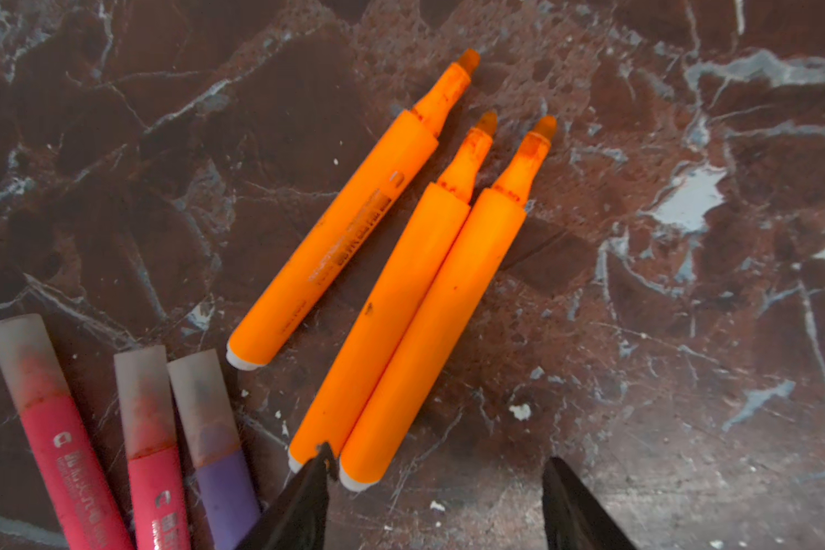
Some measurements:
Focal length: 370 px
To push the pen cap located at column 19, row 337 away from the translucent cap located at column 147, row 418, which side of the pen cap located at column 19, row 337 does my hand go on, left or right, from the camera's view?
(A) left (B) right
B
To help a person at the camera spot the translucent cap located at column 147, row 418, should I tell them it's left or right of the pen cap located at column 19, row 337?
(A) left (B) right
B
